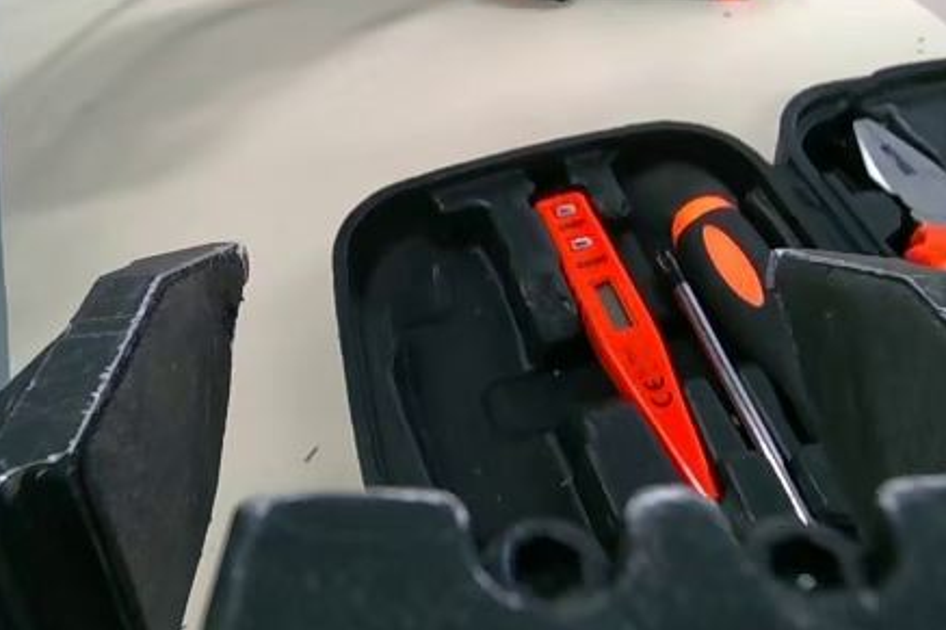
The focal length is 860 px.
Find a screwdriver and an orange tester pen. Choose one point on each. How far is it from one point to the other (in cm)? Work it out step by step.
Screwdriver: pixel (724, 273), depth ≈ 24.7 cm
Orange tester pen: pixel (626, 338), depth ≈ 23.7 cm
Gap across the image ≈ 3.5 cm
Depth gap = 24.7 - 23.7 = 1.0 cm
Straight-line distance = √(gap across the image² + depth gap²) = √(3.5² + 1.0²) = 3.6 cm
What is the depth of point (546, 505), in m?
0.222
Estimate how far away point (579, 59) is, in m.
0.354
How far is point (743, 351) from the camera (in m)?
0.237
